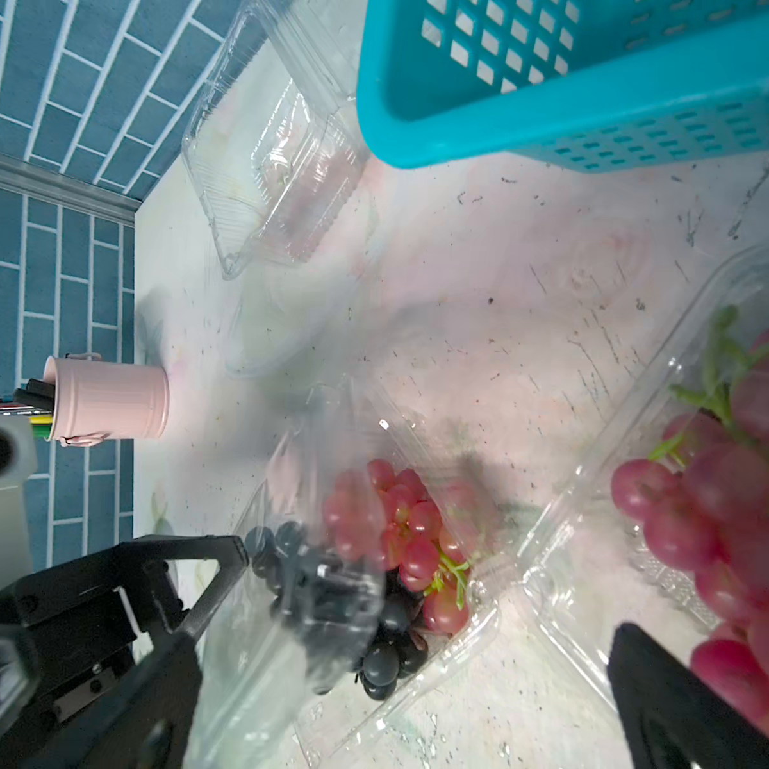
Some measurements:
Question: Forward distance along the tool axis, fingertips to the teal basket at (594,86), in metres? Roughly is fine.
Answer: The approach-axis offset between the TCP and the teal basket at (594,86) is 0.06 metres.

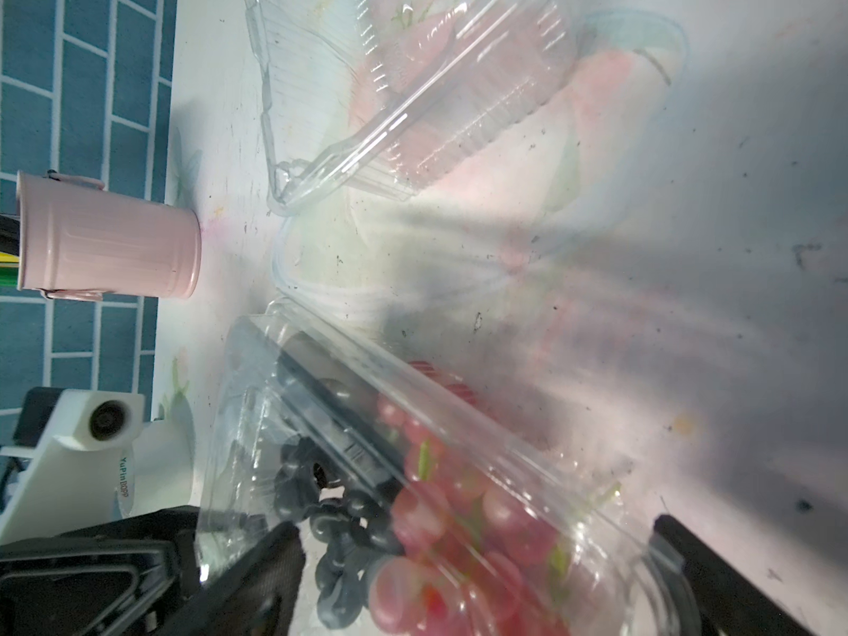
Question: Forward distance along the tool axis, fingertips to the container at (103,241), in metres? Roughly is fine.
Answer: The approach-axis offset between the TCP and the container at (103,241) is 0.24 metres.

